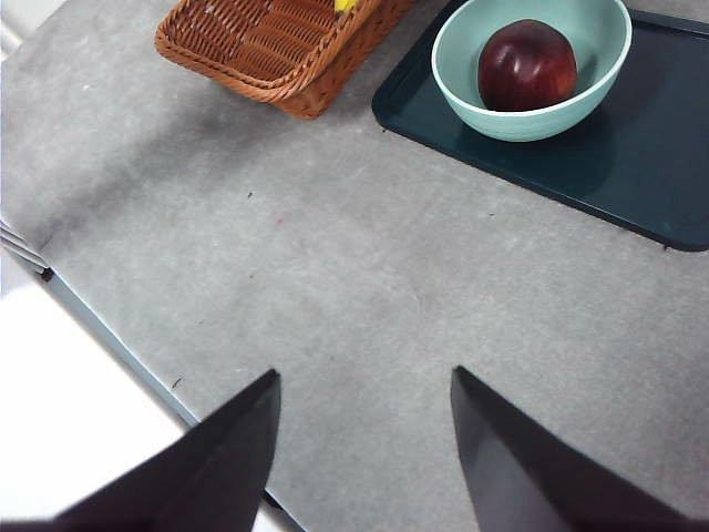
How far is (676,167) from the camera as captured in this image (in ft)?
1.009

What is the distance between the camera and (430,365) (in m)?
0.305

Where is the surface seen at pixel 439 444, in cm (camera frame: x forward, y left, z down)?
(28.4, -4.3, 10.2)

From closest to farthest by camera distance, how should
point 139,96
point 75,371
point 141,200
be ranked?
point 75,371
point 141,200
point 139,96

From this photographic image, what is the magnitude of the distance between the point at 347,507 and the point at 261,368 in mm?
105

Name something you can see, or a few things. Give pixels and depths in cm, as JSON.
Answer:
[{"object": "bare grey table", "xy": [334, 266], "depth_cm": 35.6}]

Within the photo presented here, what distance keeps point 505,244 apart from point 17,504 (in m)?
0.389

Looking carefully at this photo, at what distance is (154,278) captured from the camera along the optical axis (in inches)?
16.03

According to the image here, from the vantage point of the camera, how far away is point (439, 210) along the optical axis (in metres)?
0.351

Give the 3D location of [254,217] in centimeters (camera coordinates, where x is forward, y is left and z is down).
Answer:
(40.2, 8.8, -3.8)

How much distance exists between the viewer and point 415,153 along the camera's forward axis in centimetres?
38.0

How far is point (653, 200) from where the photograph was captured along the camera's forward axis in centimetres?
30.3

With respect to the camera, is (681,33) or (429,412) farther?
(681,33)

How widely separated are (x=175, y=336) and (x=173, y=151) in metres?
0.190

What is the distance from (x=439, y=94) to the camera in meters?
0.396

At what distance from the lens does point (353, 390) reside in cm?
31.3

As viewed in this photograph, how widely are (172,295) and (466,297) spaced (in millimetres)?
229

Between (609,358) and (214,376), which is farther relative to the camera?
(214,376)
